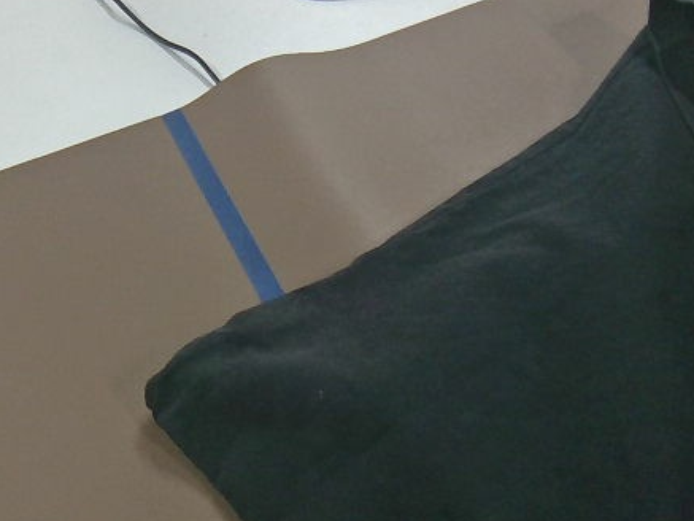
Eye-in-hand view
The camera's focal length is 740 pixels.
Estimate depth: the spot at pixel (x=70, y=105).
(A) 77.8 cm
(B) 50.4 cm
B
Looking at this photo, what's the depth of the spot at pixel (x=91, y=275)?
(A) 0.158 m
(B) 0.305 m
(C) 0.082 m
B
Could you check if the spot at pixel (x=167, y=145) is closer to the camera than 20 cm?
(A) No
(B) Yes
A
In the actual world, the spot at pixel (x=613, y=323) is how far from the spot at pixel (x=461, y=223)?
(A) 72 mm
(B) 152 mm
A
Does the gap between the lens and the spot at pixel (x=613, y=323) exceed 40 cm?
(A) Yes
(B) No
B
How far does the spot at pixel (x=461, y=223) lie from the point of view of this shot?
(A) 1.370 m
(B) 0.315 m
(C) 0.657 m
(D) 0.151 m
B
